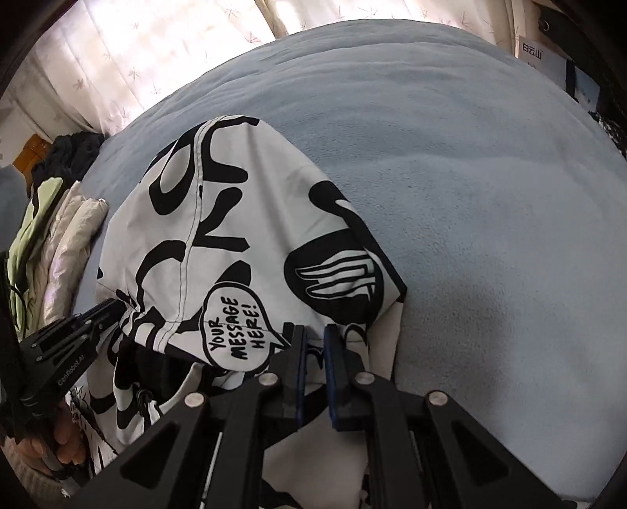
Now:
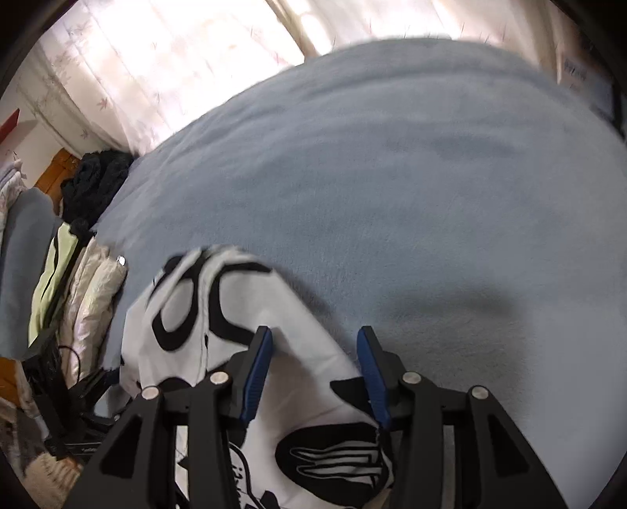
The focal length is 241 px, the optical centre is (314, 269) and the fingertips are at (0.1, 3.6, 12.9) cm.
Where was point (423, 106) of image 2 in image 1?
[384, 57]
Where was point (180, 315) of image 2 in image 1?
[178, 174]
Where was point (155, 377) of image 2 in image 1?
[148, 246]
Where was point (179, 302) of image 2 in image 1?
[178, 162]
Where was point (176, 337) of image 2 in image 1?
[173, 198]
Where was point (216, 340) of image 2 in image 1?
[210, 186]
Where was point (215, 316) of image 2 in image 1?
[208, 164]
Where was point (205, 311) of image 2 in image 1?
[199, 162]
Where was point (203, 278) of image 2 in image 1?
[198, 135]
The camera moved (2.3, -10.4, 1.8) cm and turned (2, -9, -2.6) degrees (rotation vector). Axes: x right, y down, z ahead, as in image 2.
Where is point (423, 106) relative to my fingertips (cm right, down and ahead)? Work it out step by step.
Match in image 1: (384, 57)
Lens distortion: too large to triangulate
Depth ≈ 20.4 cm
Right of the camera ≈ 12.2 cm
Down from the camera ≈ -18.3 cm
From the fingertips = (right, down, depth) - fingertips = (12.2, -18.3, 20.4) - (0.1, 3.6, 12.9) = (12.1, -21.9, 7.5) cm
Between the fingers? no
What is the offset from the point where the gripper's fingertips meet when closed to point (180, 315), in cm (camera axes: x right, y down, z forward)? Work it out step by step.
Match in image 1: (178, 174)
Lens distortion: too large to triangulate
Depth ≈ 15.3 cm
Right of the camera ≈ -9.7 cm
Down from the camera ≈ 3.4 cm
From the fingertips = (right, down, depth) - fingertips = (-9.7, 3.4, 15.3) - (0.1, 3.6, 12.9) = (-9.8, -0.2, 2.4) cm
Between the fingers? no
